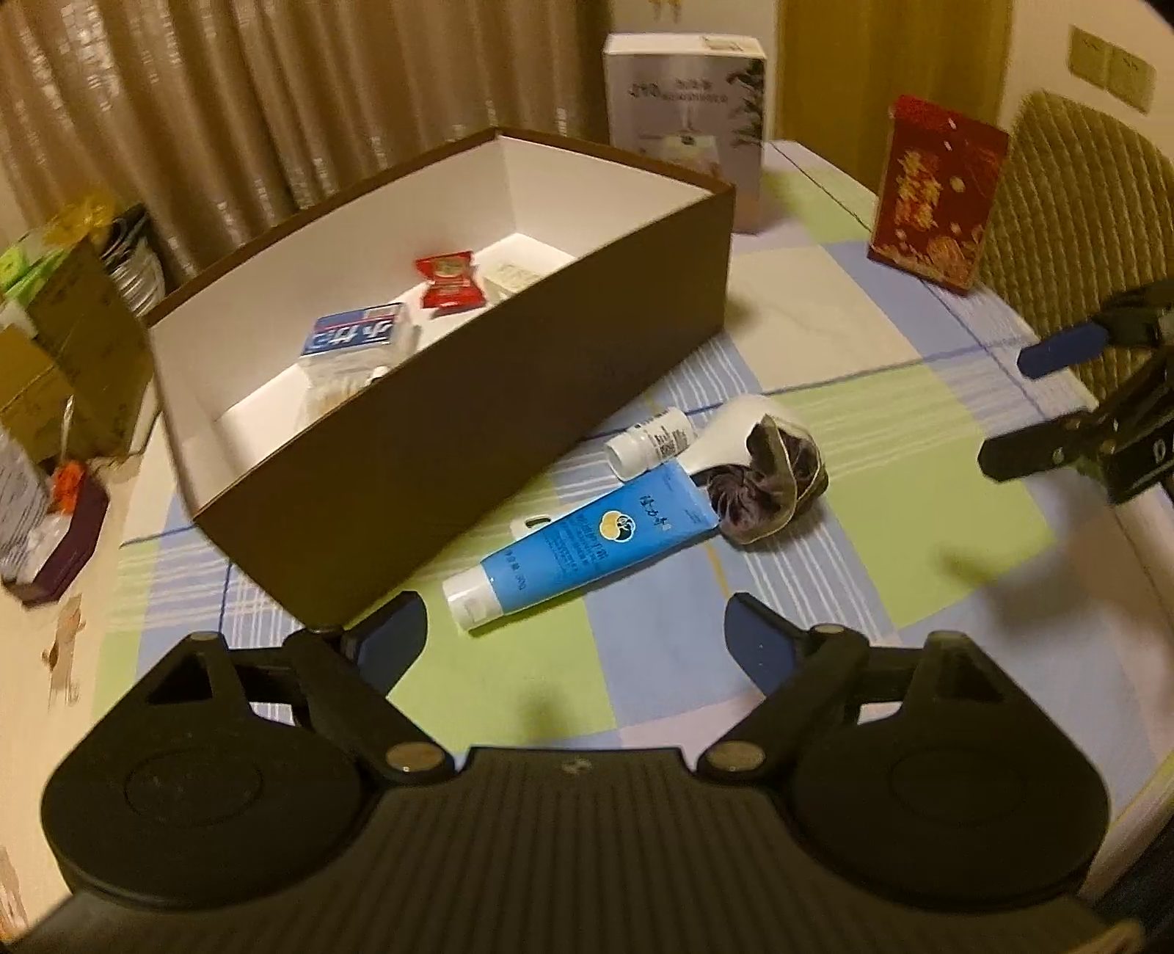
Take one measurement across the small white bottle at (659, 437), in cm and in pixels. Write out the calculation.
True span ≈ 5.1 cm
Endpoints: (609, 463), (691, 422)
Apparent span = sqrt((691 - 609)^2 + (463 - 422)^2) = 92 px
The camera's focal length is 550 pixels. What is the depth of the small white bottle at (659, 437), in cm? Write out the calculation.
Depth = focal length * true span / apparent span = 550 * 5.1 / 92 = 30.5 cm
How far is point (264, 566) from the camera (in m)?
0.20
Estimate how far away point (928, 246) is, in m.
0.39
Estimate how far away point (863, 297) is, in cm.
40.6
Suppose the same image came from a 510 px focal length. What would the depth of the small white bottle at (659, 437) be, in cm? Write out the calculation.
Depth = focal length * true span / apparent span = 510 * 5.1 / 92 = 28.3 cm
